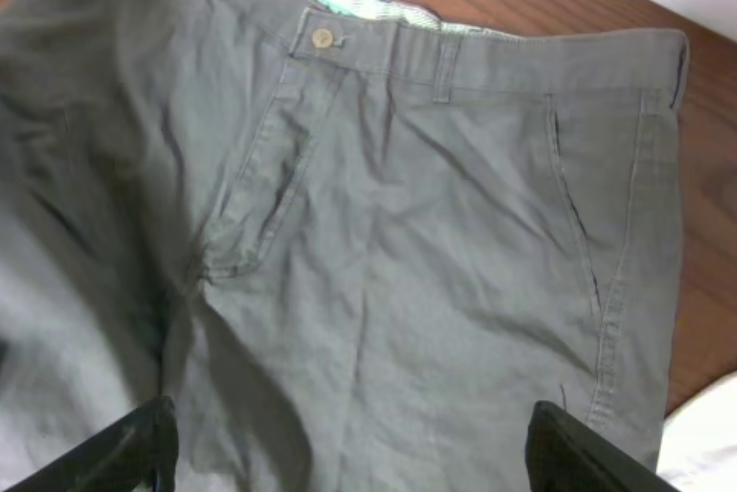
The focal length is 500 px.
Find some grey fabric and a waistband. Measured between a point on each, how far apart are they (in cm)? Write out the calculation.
Grey fabric: at (337, 242), depth: about 33.6 cm
Waistband: at (476, 60), depth: about 34.4 cm
Difference across the image: about 16.0 cm
Depth difference = 34.4 - 33.6 = 0.8 cm
Distance = sqrt(difference across the image^2 + depth difference^2) = sqrt(16.0^2 + 0.8^2) = 16.0 cm
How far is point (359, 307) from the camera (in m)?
0.332
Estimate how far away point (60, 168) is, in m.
0.341
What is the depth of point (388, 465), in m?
0.320
